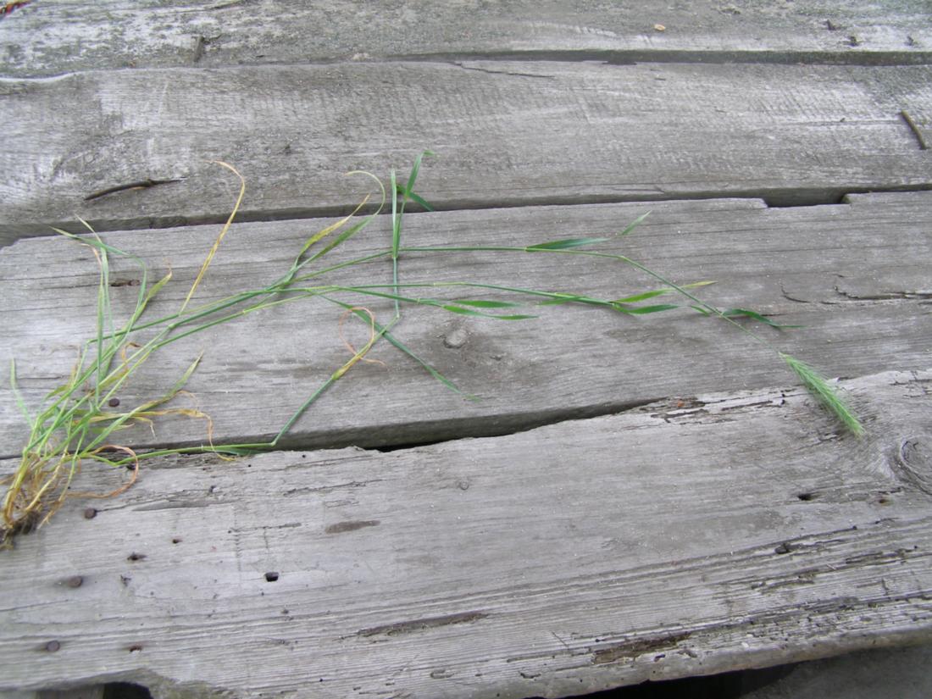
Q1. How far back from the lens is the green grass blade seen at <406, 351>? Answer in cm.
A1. about 57.3 cm

